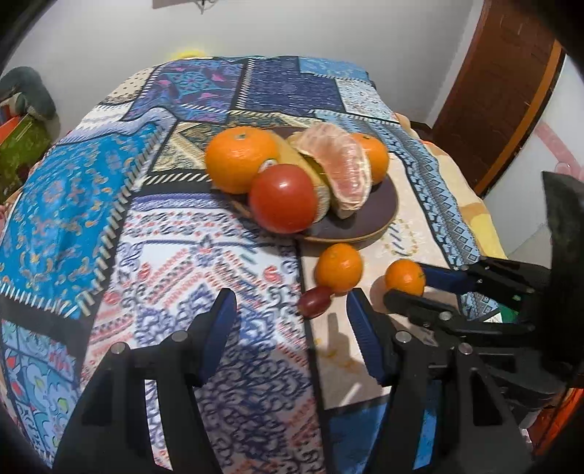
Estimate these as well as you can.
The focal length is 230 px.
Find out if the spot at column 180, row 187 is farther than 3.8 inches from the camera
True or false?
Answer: True.
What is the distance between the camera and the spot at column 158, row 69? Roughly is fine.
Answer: It's 31 centimetres away.
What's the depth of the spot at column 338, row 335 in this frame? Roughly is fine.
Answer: Close to 15 centimetres.
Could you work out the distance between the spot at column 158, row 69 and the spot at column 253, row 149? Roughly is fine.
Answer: Approximately 41 centimetres.
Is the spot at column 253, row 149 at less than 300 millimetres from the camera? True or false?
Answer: True.
